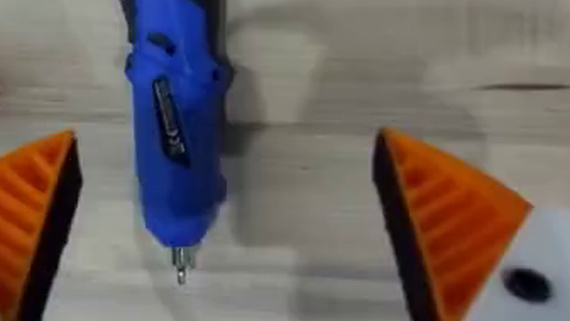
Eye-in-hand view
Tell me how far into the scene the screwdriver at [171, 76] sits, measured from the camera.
approx. 32.3 cm
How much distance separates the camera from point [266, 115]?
approx. 37.1 cm
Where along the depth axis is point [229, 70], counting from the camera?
approx. 35.0 cm
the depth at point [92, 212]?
approx. 37.3 cm
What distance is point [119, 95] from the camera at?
approx. 36.3 cm
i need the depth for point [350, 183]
approx. 38.1 cm
